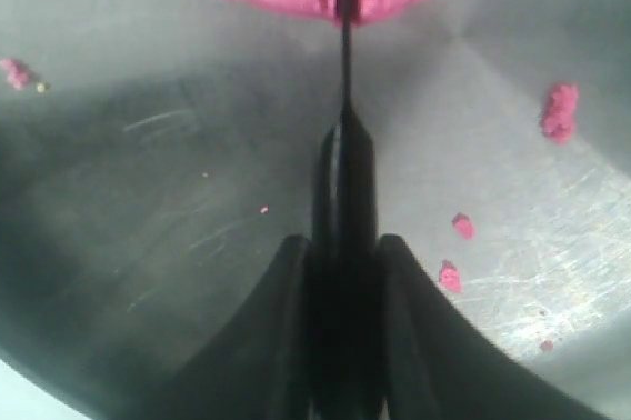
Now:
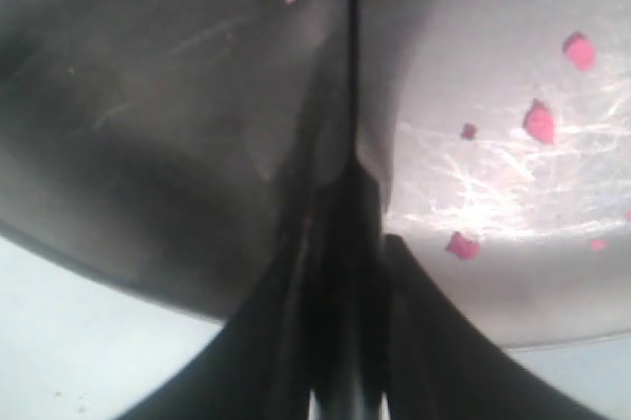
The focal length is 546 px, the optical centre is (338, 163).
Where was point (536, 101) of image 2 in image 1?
[445, 261]
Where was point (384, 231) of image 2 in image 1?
hidden
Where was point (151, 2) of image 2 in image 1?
[171, 221]
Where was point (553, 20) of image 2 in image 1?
[440, 208]
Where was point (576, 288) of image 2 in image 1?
hidden
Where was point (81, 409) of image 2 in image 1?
out of view
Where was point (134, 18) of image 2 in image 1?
[160, 231]
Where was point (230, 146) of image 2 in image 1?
[225, 314]
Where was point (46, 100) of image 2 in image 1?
[95, 292]
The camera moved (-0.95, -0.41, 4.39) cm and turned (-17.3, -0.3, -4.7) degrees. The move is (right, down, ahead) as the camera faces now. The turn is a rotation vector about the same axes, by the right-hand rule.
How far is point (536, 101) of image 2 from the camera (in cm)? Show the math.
Match in image 1: (445, 261)
Lens distortion: small
With the camera's turn undone = (445, 261) rotated by (17.3, 0.3, 4.7) degrees = (445, 103)
Disparity in x = 445 − 536 = -91 px
Pixels from centre = 445 − 338 = 107 px
Depth = (focal length × move right − pixels from centre × move ahead) ÷ disparity = (546 × (-0.95) − 107 × 4.39) ÷ (-91) = (-518.7 − 469.73) ÷ (-91) = -988.43 ÷ (-91) = 10.9 cm
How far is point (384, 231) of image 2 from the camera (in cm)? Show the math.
Match in image 1: hidden, so can't triangulate
Depth by eye ≈ 12.8 cm
